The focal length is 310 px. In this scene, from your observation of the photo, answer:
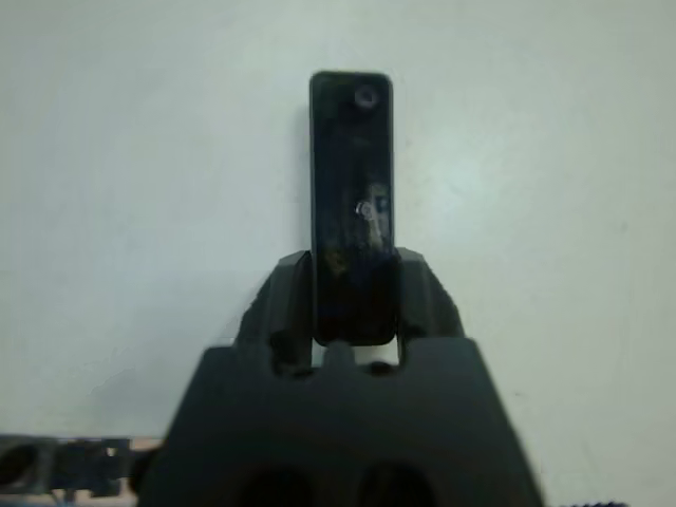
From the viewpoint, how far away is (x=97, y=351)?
0.349ft

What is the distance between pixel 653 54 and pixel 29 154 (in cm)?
24.8

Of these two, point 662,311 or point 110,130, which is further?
point 662,311

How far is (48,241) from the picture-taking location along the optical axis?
0.10m

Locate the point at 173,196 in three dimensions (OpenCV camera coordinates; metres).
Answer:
(-0.061, -0.026, 0.109)

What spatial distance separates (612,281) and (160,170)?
0.586 ft

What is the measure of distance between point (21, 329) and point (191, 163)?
0.264 ft

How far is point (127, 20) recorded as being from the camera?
10.7 cm

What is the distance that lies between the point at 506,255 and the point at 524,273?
10 mm

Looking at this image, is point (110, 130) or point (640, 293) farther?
point (640, 293)

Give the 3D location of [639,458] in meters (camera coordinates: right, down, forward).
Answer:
(0.126, 0.081, 0.131)

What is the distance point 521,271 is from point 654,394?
0.08m

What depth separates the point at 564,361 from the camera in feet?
0.41

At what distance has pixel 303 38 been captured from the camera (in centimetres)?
11.3

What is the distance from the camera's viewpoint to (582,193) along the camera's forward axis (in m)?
0.12

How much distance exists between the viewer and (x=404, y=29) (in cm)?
11.7

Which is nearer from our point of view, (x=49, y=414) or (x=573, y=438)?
(x=49, y=414)

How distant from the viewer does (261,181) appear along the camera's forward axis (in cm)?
11.2

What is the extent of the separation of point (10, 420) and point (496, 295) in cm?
18.1

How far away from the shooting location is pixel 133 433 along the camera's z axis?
0.354ft

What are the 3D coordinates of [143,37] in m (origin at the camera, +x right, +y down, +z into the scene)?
(-0.072, -0.082, 0.108)
